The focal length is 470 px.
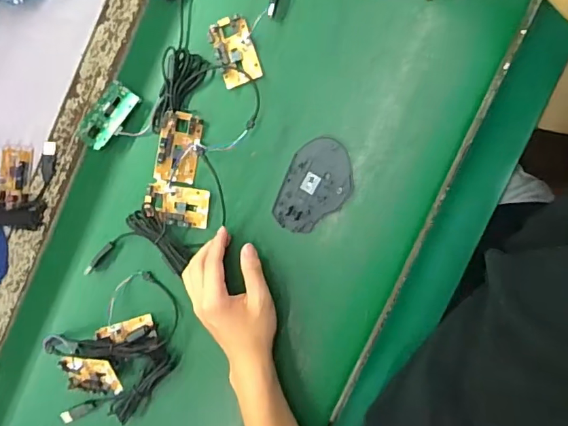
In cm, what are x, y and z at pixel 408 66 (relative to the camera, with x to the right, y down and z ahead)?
(13.4, -15.7, 48.3)

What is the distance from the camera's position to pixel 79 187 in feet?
1.926

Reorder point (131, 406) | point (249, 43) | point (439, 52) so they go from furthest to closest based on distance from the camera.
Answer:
1. point (131, 406)
2. point (249, 43)
3. point (439, 52)

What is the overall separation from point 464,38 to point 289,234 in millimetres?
280

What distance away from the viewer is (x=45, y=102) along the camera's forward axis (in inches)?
23.28

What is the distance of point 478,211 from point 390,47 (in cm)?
19.8

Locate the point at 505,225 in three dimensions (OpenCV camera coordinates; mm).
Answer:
(262, 15, 535)

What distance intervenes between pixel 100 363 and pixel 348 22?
0.478 meters

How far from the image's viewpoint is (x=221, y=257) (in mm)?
506

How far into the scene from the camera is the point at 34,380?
0.616m

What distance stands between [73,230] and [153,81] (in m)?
0.209

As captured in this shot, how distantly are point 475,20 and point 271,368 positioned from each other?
16.52 inches

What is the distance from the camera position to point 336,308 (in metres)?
0.530

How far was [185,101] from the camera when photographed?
54.7cm

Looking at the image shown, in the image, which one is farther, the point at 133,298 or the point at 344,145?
the point at 133,298

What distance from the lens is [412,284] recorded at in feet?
1.647

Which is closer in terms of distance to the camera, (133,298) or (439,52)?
(439,52)

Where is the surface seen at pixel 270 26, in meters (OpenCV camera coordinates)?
(-0.014, -0.211, 0.516)

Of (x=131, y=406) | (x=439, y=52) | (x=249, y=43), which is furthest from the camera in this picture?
(x=131, y=406)

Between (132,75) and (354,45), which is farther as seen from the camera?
(132,75)

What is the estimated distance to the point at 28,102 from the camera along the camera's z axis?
60.0 cm

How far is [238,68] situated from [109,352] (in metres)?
0.355

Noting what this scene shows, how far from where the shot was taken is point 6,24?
2.004 ft
